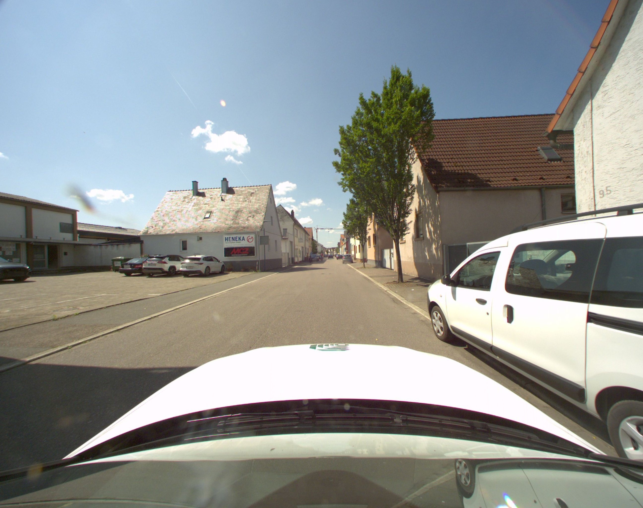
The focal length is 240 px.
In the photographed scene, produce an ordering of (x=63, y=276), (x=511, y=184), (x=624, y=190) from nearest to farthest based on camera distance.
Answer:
(x=624, y=190) < (x=511, y=184) < (x=63, y=276)

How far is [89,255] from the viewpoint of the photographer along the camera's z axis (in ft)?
78.6

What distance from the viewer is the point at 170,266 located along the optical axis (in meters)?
18.3

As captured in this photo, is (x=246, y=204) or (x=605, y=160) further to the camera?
(x=246, y=204)

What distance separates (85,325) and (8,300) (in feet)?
22.2

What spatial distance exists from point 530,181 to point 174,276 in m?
22.5

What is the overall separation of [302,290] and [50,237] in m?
27.1

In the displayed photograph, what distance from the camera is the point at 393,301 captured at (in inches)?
302

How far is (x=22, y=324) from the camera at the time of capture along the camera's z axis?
5.69 m

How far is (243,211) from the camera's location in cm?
2489

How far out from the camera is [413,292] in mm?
8751

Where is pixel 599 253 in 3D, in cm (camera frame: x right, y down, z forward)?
(207, 1, 182)

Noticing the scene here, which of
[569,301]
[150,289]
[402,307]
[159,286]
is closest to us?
[569,301]

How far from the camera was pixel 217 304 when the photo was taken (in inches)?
313

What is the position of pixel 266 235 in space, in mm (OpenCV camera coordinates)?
(-6131, -1705, 24746)

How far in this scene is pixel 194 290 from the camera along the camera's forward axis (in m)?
11.2

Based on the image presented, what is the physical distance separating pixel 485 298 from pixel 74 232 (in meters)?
34.6

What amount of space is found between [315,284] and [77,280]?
1591cm

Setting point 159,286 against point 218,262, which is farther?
point 218,262

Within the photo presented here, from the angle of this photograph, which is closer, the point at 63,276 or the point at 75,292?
the point at 75,292

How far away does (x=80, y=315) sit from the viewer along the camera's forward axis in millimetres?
6642

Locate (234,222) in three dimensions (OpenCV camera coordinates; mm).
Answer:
(-9183, -3002, 24074)

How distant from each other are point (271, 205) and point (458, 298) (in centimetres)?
2572
